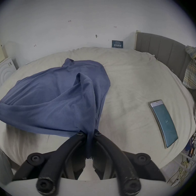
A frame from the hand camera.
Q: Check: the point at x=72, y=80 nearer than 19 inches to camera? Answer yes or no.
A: yes
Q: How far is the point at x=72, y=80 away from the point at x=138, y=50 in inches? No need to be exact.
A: roughly 40 inches
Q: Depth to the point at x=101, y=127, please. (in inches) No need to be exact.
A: roughly 6 inches
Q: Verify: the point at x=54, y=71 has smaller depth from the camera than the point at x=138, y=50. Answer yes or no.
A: yes
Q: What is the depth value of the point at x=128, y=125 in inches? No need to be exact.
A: roughly 7 inches
